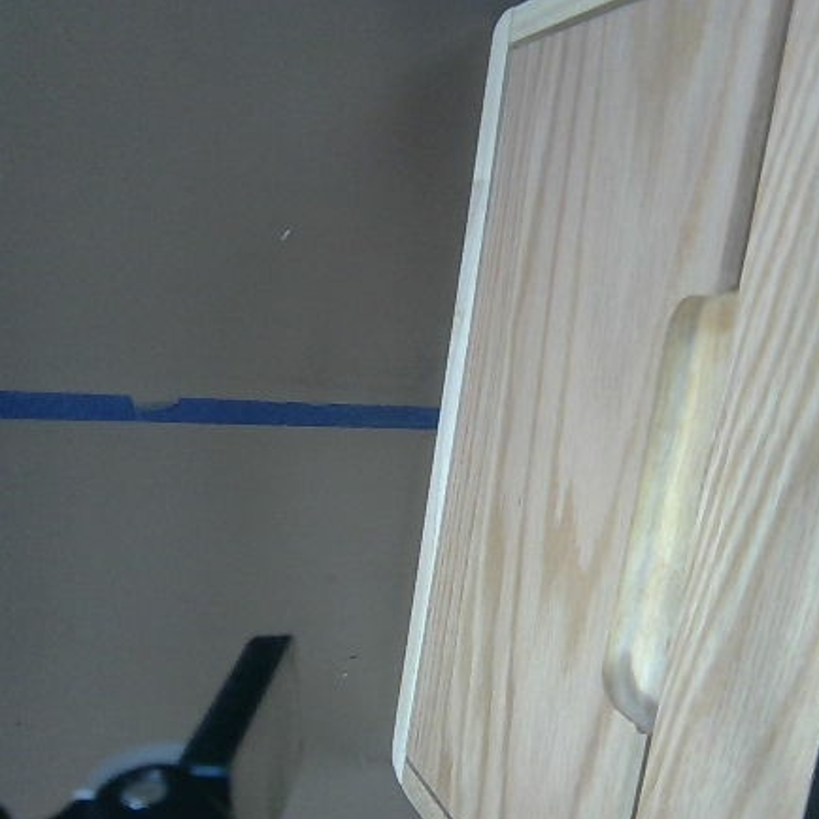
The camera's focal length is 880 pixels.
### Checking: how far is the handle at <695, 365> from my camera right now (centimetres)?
24.4 centimetres

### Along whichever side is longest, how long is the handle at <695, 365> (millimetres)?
123 millimetres

